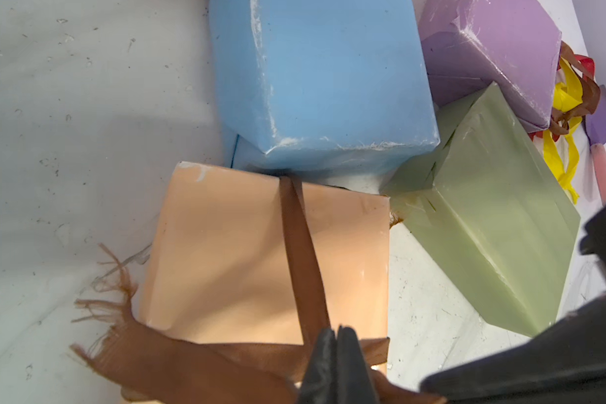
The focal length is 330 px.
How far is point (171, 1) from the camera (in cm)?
23.3
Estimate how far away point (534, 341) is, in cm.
8.8
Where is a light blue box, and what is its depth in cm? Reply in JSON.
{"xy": [320, 78], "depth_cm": 19.0}
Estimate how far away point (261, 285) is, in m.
0.16
